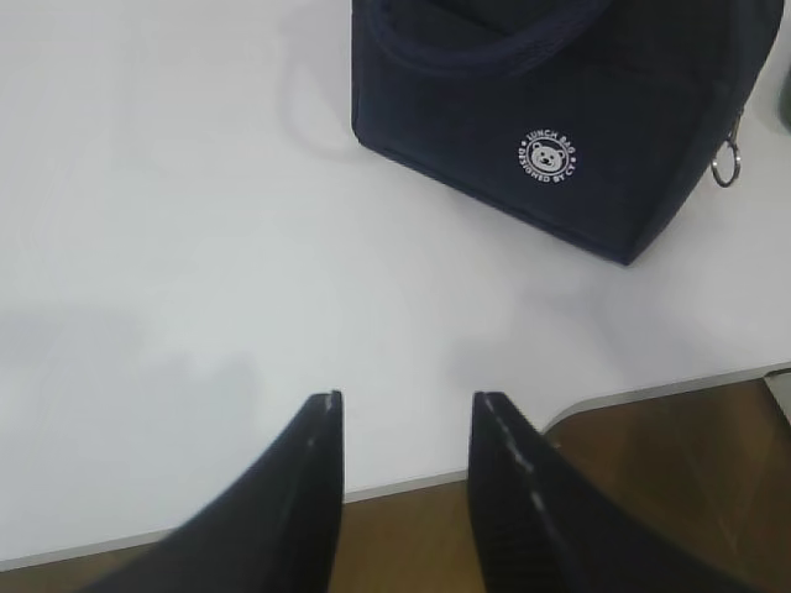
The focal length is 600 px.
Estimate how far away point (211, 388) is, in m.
0.30
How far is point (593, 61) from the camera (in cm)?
25.8
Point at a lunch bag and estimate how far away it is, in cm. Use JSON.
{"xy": [577, 114], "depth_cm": 28.2}
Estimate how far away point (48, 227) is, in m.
0.36
